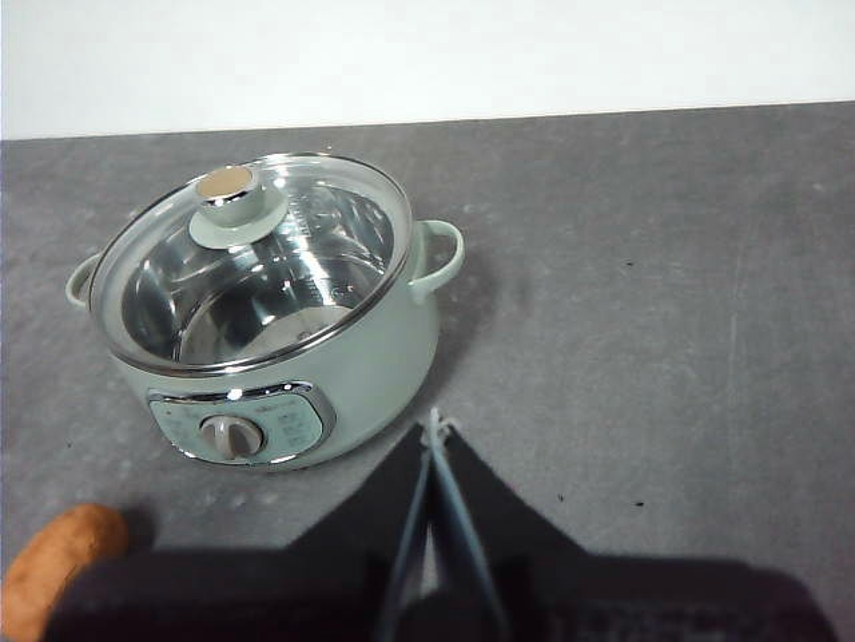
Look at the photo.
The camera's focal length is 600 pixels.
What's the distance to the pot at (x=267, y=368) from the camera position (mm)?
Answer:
About 365 millimetres.
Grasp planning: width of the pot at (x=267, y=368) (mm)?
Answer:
About 219 millimetres.
